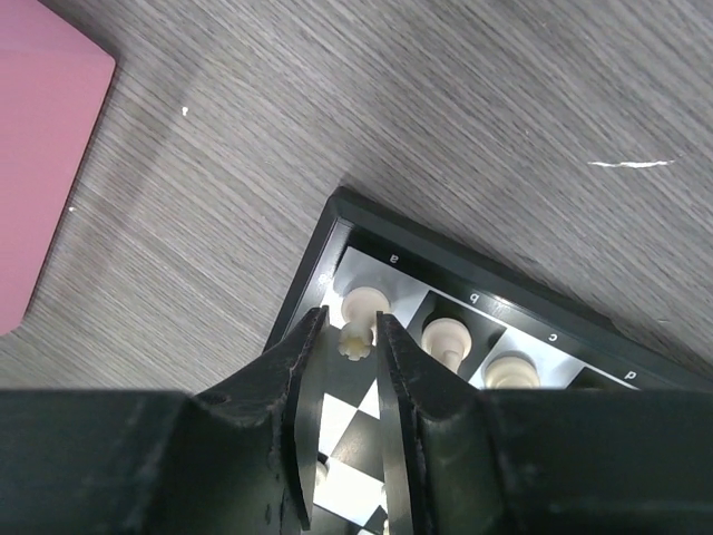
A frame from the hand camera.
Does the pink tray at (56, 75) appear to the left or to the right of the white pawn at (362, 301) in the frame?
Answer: left
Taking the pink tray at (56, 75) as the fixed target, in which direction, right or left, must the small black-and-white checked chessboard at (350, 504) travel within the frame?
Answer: left
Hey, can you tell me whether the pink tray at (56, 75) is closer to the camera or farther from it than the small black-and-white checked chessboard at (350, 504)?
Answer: closer
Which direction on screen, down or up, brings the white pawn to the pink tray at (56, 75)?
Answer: up
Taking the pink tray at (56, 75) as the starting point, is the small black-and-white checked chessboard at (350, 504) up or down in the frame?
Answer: down
